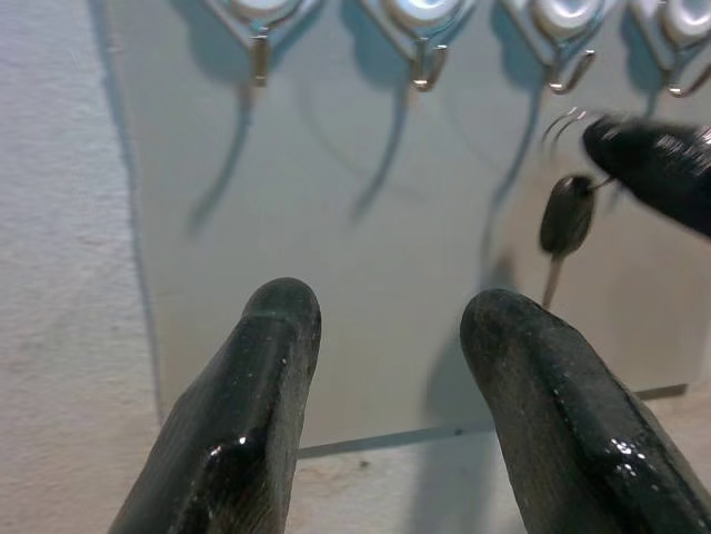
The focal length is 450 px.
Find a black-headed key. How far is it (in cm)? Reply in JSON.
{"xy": [567, 216], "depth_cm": 18.2}
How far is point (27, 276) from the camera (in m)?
0.177
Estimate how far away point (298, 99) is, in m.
0.179
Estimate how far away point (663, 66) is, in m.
0.211
